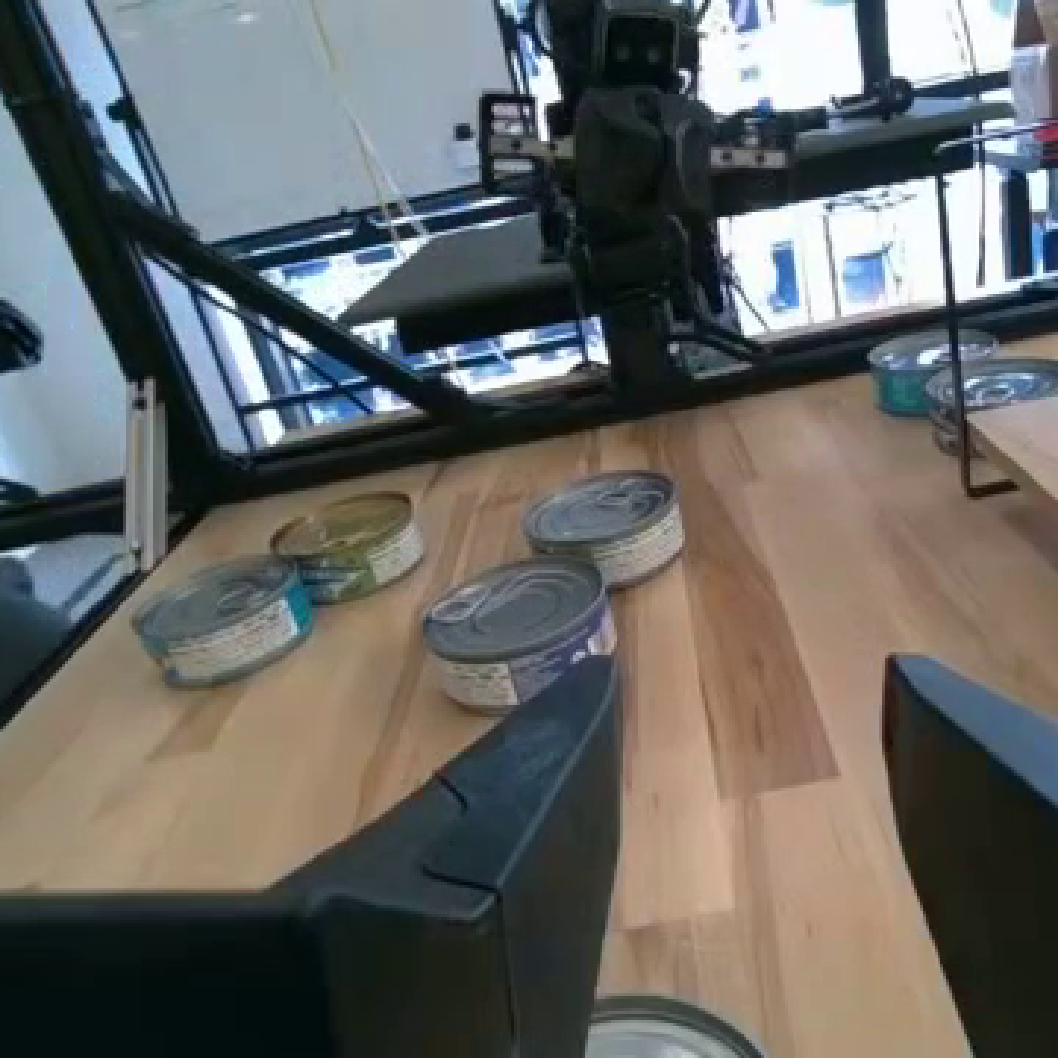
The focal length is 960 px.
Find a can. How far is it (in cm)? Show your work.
Position in the image: (518, 627)
Opposite edges: (438, 671), (604, 589)
Size in pixels = sqrt((604 - 438)^2 + (671 - 589)^2) = 185 px
Actual size: about 8.1 cm
Depth = focal length * actual size / size in pixels = 960 * 8.1 / 185 = 42.0 cm
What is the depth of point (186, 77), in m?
2.613
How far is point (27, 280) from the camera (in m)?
2.816
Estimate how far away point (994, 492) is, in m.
0.516
